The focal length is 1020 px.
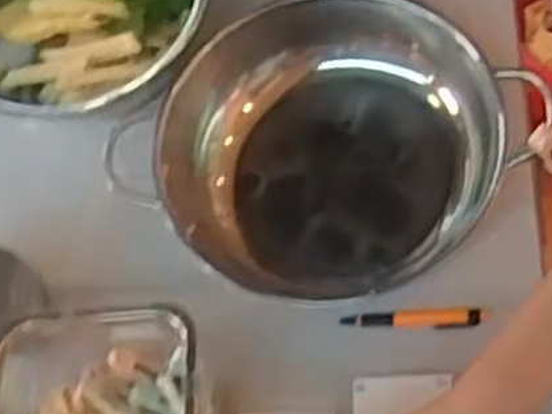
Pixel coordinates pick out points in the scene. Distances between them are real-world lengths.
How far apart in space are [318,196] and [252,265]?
0.098 m

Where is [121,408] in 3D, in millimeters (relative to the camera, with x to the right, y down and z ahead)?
(-119, 158, 836)

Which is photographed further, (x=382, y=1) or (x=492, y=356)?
(x=382, y=1)

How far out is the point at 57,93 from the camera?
3.147ft

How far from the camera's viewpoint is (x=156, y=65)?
3.114 feet

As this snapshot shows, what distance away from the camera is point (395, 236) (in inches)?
36.23

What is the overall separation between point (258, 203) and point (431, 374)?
232 mm

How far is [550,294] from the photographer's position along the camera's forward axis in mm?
529

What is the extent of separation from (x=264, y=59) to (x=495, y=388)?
18.40 inches

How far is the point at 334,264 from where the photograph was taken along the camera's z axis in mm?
904

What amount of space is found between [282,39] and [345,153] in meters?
0.120

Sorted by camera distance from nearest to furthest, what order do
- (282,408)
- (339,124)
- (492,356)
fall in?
(492,356) < (282,408) < (339,124)

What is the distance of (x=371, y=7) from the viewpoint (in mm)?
925

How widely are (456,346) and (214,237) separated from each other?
0.224m

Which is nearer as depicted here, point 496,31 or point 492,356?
point 492,356

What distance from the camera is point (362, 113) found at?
0.974 meters

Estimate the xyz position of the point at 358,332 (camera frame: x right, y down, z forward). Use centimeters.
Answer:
(7.1, 10.8, 88.6)

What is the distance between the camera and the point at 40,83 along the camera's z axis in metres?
0.975

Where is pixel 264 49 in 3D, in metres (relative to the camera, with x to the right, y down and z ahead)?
(-0.010, -0.140, 0.918)

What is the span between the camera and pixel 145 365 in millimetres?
863

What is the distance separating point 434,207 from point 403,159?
0.177 feet

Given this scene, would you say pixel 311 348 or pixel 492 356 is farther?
pixel 311 348

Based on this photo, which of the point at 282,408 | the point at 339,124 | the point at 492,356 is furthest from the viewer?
the point at 339,124
